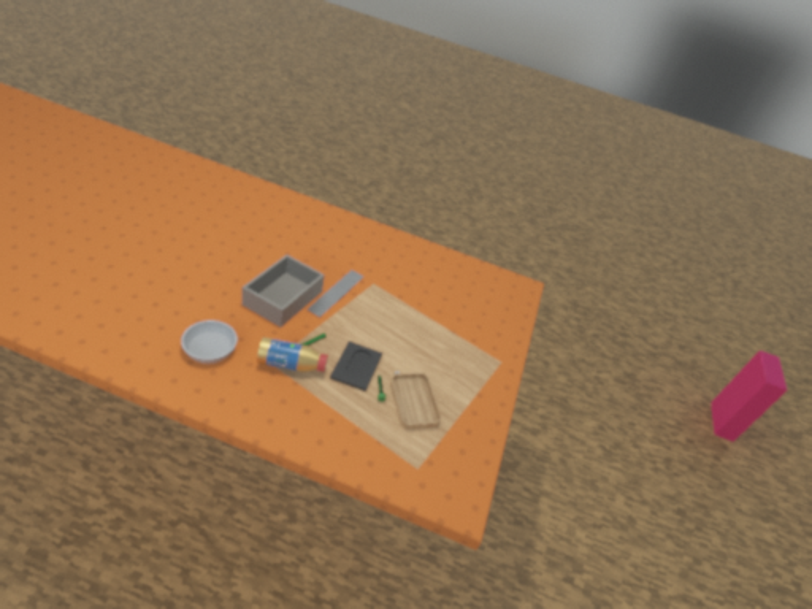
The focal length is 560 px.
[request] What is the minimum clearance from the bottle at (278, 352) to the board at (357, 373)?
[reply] 12 mm
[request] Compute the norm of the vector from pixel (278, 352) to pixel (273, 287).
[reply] 204 mm
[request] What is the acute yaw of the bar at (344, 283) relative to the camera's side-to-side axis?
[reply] 61 deg
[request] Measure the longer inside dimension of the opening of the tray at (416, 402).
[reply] 101 mm
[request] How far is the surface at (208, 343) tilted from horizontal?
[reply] 0 deg
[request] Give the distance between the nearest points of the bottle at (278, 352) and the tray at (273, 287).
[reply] 59 mm
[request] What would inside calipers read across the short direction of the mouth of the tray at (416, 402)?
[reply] 63 mm
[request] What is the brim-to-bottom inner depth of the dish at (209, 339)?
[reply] 18 mm
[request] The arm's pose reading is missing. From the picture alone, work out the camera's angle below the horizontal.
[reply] 42 deg
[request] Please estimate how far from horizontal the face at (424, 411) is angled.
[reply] 1 deg
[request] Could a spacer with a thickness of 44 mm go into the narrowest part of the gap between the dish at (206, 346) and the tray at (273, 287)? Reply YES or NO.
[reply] YES
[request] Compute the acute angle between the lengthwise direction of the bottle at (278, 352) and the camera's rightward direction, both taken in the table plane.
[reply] 6 deg
